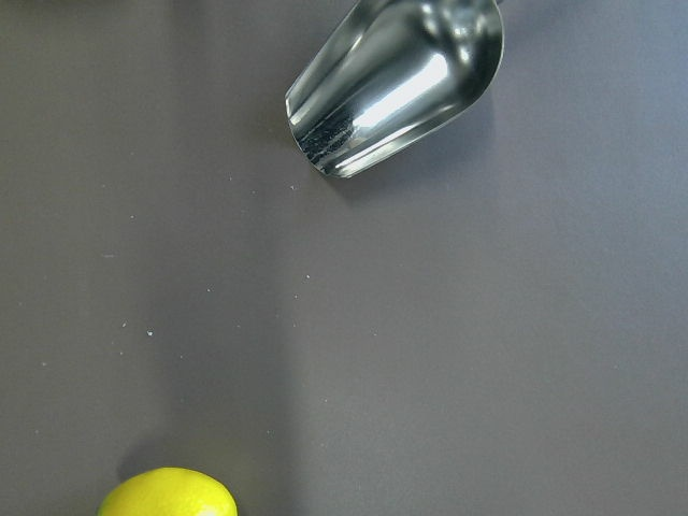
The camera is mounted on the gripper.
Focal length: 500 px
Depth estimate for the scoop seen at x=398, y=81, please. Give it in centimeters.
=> 32 centimeters
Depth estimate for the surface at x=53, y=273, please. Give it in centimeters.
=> 35 centimeters
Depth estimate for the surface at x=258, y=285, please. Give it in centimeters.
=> 35 centimeters
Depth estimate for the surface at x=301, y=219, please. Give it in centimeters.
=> 35 centimeters
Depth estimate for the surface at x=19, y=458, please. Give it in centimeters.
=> 35 centimeters
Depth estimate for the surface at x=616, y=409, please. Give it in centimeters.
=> 34 centimeters
